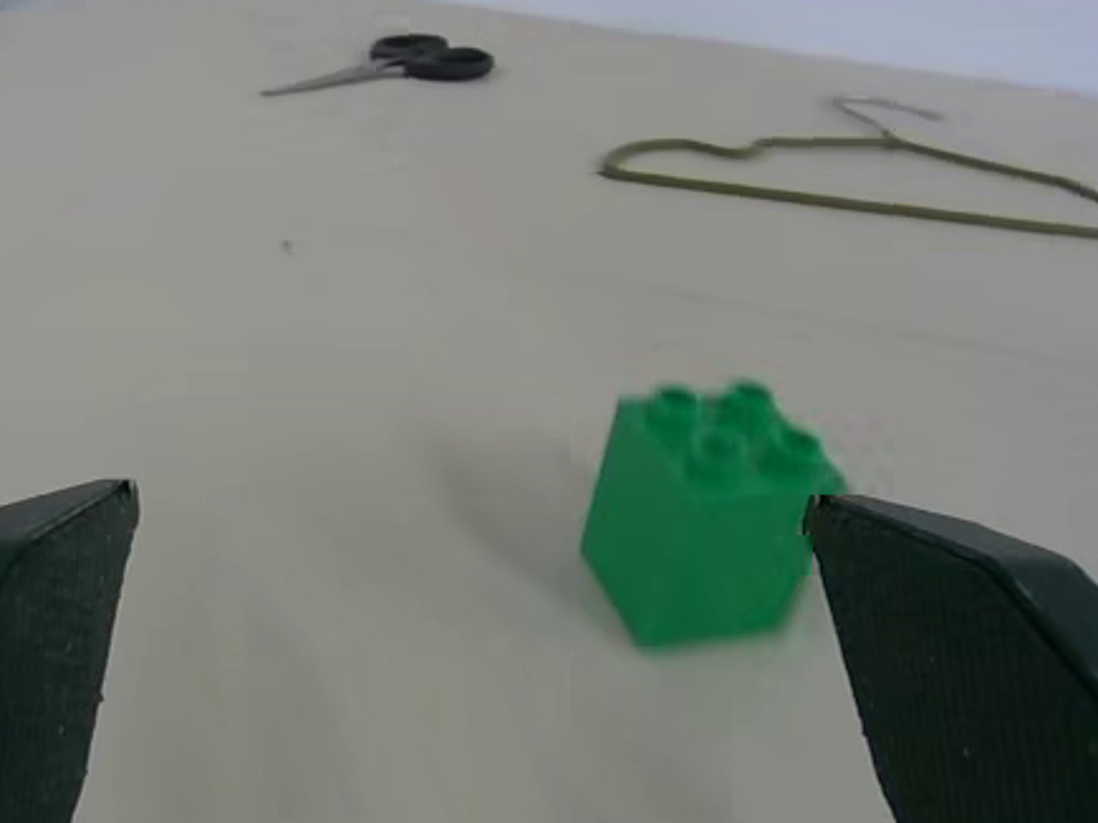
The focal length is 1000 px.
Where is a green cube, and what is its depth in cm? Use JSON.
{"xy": [705, 513], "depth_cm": 16.6}
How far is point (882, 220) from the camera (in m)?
0.379
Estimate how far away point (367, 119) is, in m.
0.438
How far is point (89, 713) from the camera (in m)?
0.088
